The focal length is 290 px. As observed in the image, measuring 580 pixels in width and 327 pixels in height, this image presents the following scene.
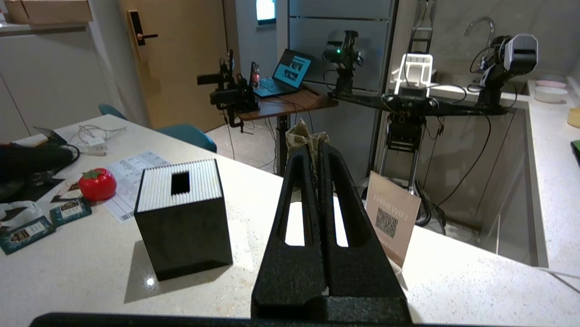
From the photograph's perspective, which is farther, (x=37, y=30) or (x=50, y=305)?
(x=37, y=30)

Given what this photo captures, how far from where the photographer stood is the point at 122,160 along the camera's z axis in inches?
35.09

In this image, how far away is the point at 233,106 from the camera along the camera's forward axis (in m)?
1.39

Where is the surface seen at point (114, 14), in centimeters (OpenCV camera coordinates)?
(-125.7, -108.9, 205.8)

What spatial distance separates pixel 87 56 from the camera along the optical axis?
193.5 centimetres

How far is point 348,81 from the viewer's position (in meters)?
1.39

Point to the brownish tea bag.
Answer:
(302, 135)

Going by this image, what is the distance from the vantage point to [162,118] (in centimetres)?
254.5

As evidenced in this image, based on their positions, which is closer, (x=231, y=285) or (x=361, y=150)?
(x=231, y=285)

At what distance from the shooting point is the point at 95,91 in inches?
80.10

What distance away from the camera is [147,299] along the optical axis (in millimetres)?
475

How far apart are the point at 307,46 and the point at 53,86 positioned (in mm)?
1625

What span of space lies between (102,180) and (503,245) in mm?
1238

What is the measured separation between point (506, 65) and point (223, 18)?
8.101 feet

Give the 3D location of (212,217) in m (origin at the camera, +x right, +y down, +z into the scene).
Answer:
(-0.127, 0.084, 0.476)

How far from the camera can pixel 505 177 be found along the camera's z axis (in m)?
1.27

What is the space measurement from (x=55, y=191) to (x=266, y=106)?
910 mm

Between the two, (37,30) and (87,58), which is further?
(87,58)
